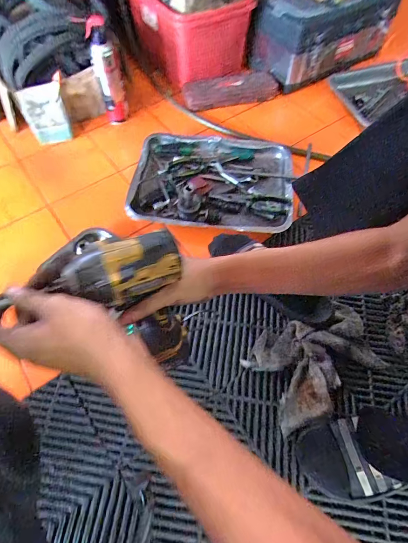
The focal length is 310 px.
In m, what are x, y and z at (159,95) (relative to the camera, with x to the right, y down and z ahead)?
(-0.140, -0.551, 0.976)

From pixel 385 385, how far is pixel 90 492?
21.53 inches

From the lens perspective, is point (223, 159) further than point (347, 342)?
Yes

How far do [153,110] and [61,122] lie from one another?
26.9 cm

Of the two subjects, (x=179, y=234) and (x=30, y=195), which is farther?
(x=30, y=195)

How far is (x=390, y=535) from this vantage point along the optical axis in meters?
0.481

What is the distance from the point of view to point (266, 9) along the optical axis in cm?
88.7

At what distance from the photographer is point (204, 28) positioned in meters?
0.915

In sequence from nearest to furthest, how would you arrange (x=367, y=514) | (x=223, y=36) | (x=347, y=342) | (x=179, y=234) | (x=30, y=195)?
(x=367, y=514)
(x=347, y=342)
(x=179, y=234)
(x=30, y=195)
(x=223, y=36)

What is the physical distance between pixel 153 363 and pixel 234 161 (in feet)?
2.288

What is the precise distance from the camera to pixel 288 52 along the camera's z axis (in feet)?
2.972

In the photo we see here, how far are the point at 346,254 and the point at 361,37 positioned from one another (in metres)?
1.010

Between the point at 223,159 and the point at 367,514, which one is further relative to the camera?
the point at 223,159

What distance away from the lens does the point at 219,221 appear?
0.736 m

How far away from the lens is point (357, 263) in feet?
1.309

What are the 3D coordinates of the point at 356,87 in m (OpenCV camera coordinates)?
(0.484, -0.586, 0.996)

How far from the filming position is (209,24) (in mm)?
907

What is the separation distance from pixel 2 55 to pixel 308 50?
85.4 centimetres

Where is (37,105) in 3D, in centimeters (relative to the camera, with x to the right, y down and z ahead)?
(-45.9, -45.9, 86.3)

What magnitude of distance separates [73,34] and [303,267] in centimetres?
82.1

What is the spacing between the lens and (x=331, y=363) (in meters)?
0.586

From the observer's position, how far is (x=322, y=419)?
21.18 inches

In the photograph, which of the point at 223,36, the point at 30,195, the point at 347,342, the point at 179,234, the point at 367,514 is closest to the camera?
the point at 367,514
